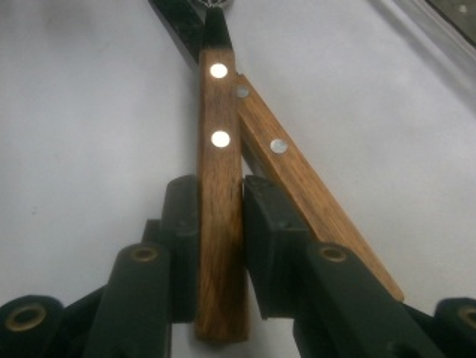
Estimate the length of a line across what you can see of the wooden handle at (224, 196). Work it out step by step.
Actual size ~ 1.1 cm
Endpoints: (199, 196), (241, 196)
Size in pixels = 241 - 199 = 42 px
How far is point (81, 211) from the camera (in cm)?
11.2
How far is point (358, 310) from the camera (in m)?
0.051
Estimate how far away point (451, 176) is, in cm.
12.4
